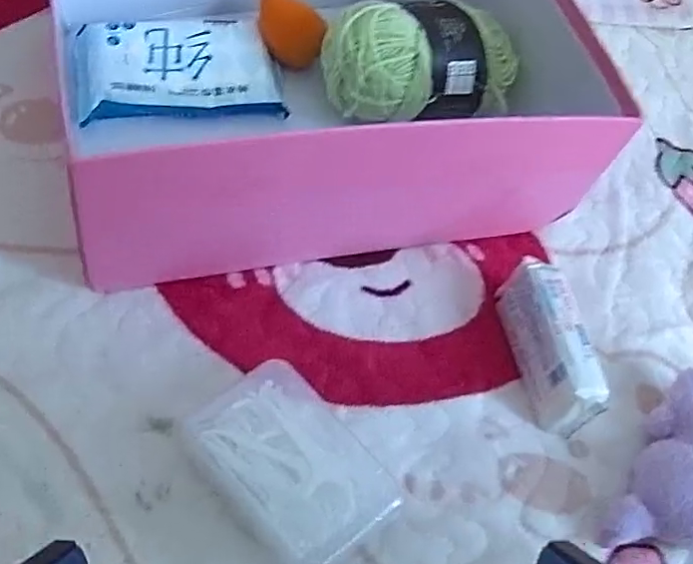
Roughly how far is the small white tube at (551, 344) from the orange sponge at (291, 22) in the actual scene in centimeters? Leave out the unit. 25
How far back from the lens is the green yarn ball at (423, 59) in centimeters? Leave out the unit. 41
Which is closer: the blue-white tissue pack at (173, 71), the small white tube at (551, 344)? small white tube
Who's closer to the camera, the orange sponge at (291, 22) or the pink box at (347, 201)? pink box
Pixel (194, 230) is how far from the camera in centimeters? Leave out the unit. 34
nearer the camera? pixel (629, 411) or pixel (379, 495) pixel (379, 495)
